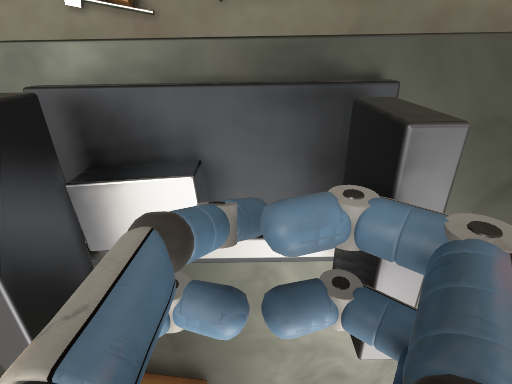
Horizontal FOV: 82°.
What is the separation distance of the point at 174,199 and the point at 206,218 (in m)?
0.080

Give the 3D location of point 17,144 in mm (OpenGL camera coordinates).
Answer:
(-110, 22, -134)

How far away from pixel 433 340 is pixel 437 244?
3.3 centimetres

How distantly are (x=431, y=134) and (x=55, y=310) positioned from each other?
0.642ft

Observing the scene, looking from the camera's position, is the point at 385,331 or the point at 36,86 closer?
the point at 385,331

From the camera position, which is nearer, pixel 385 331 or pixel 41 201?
pixel 385 331

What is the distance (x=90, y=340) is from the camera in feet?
0.152

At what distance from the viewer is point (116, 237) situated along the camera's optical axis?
18.0cm

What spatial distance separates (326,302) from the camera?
10.3cm

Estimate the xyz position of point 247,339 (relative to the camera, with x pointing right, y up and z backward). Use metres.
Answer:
(-0.009, -0.148, -0.293)

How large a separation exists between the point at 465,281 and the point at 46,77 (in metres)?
0.235

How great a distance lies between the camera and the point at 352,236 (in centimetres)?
9.1

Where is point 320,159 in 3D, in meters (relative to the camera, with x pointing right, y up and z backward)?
(0.041, 0.021, -0.188)

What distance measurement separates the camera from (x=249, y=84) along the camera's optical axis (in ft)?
0.554

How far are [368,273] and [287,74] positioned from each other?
0.127 m

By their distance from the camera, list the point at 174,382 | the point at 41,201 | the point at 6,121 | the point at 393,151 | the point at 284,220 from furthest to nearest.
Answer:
the point at 174,382 > the point at 41,201 > the point at 6,121 > the point at 393,151 > the point at 284,220

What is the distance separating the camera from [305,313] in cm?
10.0

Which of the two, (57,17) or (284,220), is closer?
(284,220)

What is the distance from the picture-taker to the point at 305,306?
3.96 inches

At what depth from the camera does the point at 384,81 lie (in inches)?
6.64

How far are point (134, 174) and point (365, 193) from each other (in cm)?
13.1

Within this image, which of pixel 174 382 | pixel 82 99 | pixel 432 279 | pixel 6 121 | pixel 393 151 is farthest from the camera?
pixel 174 382

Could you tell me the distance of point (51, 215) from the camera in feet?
0.512
